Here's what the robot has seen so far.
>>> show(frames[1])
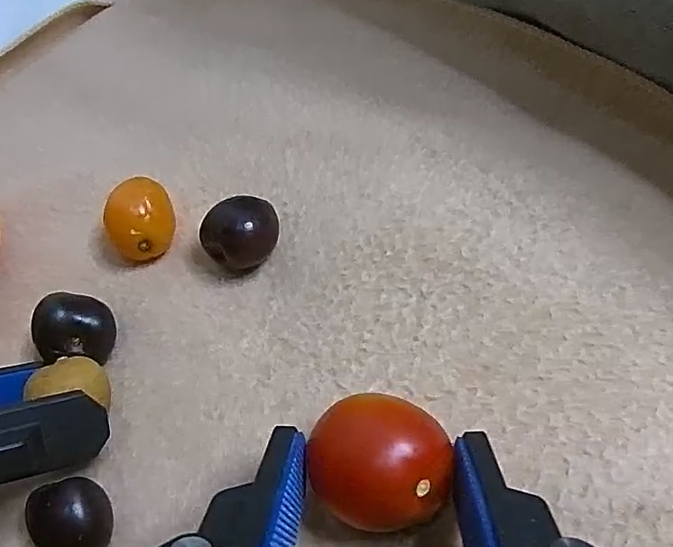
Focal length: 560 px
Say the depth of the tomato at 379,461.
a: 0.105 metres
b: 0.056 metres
a
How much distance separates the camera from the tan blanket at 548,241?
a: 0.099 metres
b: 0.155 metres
b
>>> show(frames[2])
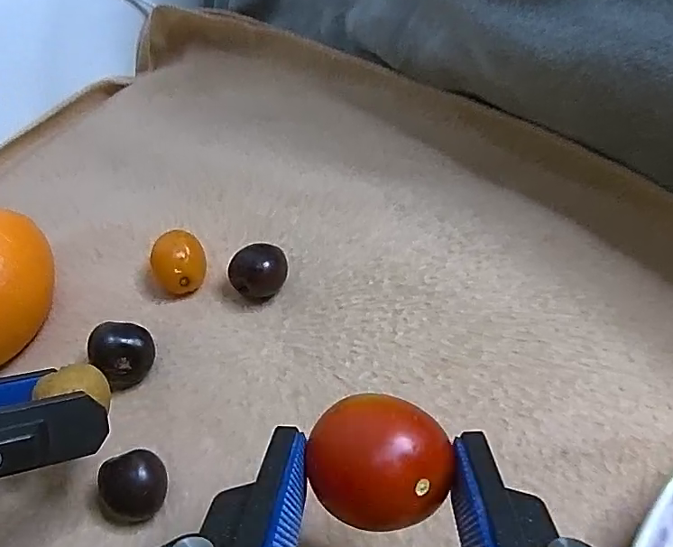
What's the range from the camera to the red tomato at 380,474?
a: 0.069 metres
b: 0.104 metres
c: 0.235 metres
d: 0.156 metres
b
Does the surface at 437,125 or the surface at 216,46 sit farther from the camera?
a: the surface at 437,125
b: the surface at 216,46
b
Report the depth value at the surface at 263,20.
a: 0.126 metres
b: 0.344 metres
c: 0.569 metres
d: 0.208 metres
b
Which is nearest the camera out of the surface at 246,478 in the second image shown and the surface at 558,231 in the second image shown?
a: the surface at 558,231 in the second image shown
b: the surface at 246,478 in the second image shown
b
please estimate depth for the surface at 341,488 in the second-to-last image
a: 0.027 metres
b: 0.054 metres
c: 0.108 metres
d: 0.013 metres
c
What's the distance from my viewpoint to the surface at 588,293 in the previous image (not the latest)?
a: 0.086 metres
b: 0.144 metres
b
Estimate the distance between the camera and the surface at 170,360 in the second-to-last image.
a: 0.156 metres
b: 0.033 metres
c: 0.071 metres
a
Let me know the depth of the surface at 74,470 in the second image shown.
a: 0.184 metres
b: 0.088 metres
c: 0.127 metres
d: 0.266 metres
a
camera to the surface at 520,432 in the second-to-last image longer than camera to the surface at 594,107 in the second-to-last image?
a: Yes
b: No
b
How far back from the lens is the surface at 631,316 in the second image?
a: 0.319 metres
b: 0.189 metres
b
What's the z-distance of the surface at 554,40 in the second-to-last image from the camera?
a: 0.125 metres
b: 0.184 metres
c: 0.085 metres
b
